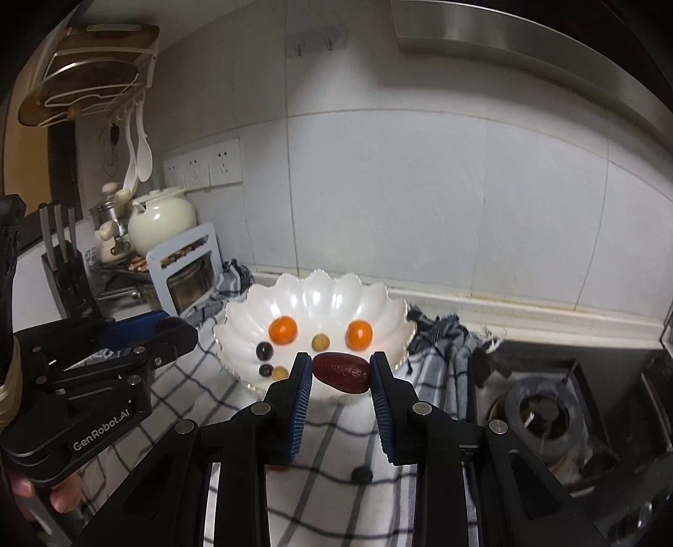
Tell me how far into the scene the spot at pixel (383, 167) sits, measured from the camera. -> around 378 mm
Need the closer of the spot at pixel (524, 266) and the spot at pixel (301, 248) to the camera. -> the spot at pixel (524, 266)
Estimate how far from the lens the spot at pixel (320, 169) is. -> around 408 mm
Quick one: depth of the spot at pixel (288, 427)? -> around 73 mm
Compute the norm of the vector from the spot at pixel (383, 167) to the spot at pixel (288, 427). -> around 396 mm
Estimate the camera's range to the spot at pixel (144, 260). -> around 426 mm
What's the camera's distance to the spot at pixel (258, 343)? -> around 393 mm
